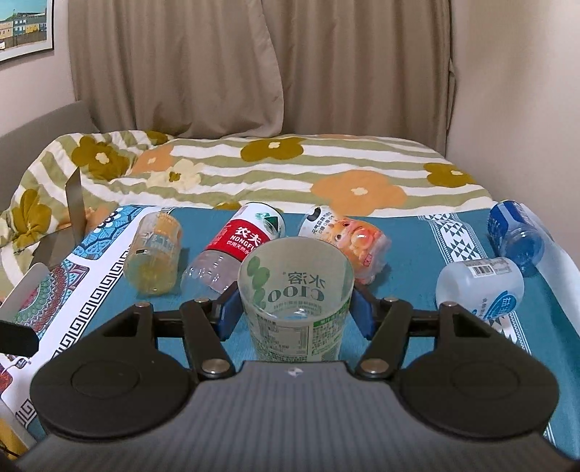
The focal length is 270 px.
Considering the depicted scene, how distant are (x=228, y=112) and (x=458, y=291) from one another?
137.1cm

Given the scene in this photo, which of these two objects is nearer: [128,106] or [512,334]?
[512,334]

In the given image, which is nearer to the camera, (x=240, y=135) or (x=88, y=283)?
(x=88, y=283)

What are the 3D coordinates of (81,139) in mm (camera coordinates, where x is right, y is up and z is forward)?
(-1001, 390, 935)

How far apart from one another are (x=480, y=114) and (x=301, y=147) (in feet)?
2.67

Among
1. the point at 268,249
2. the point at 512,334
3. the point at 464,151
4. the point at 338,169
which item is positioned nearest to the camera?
the point at 268,249

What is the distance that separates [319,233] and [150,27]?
1545 millimetres

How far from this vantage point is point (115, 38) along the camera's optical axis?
1010 mm

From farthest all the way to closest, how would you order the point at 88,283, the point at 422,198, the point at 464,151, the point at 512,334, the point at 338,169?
1. the point at 464,151
2. the point at 338,169
3. the point at 422,198
4. the point at 88,283
5. the point at 512,334

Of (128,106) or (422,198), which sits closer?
(422,198)

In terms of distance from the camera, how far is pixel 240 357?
0.660ft

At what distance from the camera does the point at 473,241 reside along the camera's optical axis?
311mm

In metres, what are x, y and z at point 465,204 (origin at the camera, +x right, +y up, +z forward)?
(0.493, 0.052, 0.666)

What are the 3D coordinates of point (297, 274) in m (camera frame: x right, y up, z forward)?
(0.002, -0.029, 0.152)

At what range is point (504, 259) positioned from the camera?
201 millimetres

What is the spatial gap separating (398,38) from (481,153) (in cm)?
69.9

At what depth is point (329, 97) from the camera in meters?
1.30

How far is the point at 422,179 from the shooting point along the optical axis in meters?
0.86

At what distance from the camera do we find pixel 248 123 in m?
1.32

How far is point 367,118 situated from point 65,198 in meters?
1.47

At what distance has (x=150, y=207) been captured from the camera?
0.42 metres

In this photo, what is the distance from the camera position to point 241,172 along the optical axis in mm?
967

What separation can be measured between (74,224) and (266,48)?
1.04m
